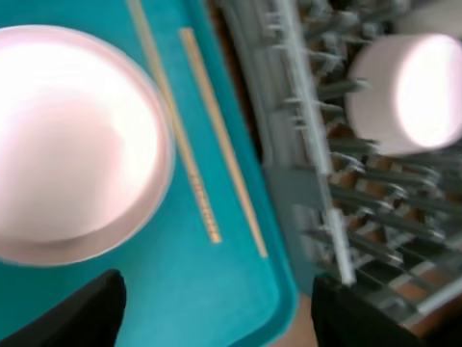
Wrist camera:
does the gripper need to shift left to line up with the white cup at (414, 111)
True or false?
false
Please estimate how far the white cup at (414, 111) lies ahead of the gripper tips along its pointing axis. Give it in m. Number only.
0.187
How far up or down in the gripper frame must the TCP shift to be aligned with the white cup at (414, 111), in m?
up 0.005
